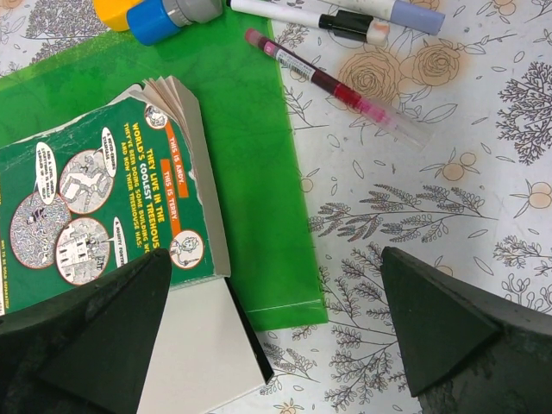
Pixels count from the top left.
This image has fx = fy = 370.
Would someone who claims the book at (94, 193) lies right of the image centre be mistaken? Return JSON.
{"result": "yes"}
Suppose the book at (94, 193) stays put and the gripper edges left from the camera's view. Does the gap between them shrink? Return JSON.
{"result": "yes"}
Sweeping your gaze down the frame from its upper edge, which would you notice first, the book at (94, 193) or the yellow block at (112, 17)? Return JSON.
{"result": "the yellow block"}
